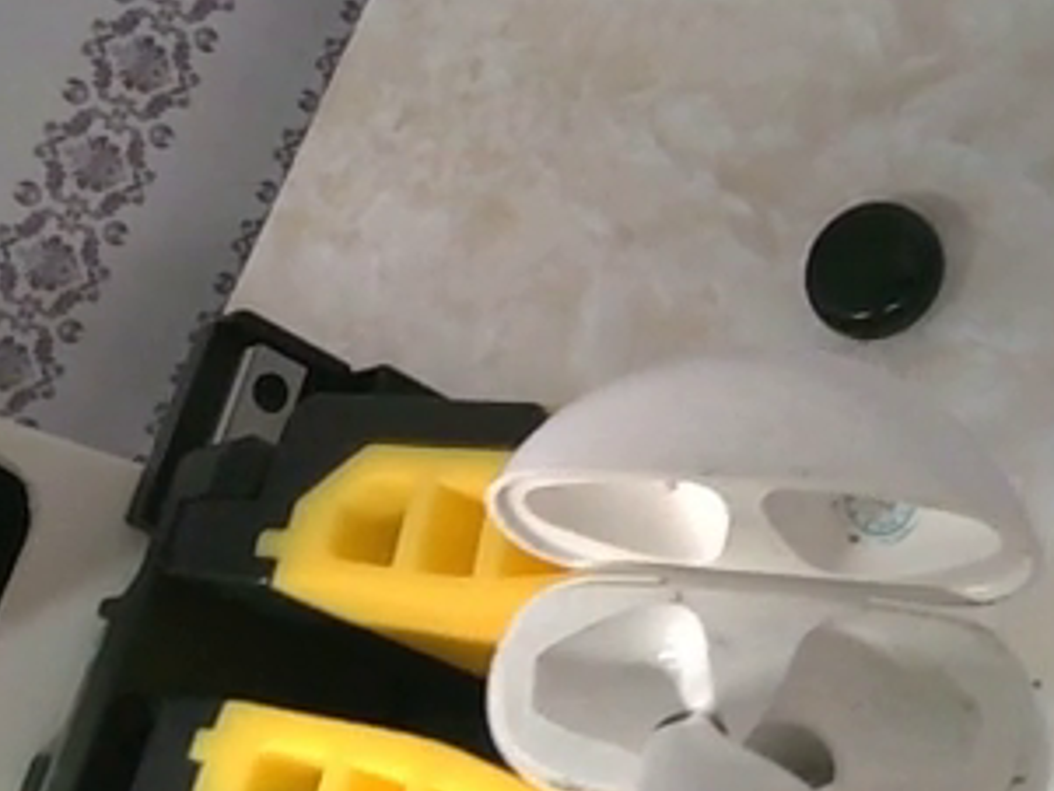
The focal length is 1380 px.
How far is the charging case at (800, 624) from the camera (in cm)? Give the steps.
True size ≈ 4.3 cm
Edges: (506, 636), (982, 618)
Size in the image = sqrt((982 - 506)^2 + (636 - 618)^2) = 476 px
Distance = focal length * true size / size in the image = 1380 * 4.3 / 476 = 12.5 cm
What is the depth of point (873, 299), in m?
0.468
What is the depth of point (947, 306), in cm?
47.0
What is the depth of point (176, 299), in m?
0.805
